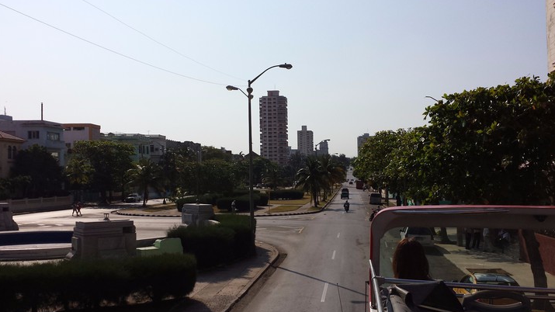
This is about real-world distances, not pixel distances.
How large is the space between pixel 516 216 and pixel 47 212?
65560 mm

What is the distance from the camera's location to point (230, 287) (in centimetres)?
1695

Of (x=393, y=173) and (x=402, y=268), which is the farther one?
(x=393, y=173)

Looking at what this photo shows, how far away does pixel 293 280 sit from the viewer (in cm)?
1865

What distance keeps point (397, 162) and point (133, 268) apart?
14152mm

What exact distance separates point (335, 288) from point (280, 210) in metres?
38.5

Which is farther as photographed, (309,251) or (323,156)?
(323,156)

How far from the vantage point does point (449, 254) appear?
4738 millimetres

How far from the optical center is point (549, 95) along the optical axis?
13515 millimetres

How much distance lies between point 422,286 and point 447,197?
36.7 ft

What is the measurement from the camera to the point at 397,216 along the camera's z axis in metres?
5.10

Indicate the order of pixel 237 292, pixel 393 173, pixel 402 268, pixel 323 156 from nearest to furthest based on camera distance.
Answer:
1. pixel 402 268
2. pixel 237 292
3. pixel 393 173
4. pixel 323 156

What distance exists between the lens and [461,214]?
4.77 meters

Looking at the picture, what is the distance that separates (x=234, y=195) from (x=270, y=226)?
23.6m

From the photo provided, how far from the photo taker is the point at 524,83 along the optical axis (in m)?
13.9

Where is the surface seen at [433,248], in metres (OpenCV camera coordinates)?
(1.60, 0.95, 5.16)

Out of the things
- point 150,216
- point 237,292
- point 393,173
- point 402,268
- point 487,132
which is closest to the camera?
point 402,268

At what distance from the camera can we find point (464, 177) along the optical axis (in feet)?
43.2

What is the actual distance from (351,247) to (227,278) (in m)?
10.4

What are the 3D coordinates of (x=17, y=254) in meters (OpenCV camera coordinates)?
(-11.10, 4.19, 21.54)

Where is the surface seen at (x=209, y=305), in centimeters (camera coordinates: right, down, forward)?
(-194, 425, 1434)

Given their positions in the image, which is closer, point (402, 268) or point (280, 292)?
point (402, 268)

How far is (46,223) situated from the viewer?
4419cm
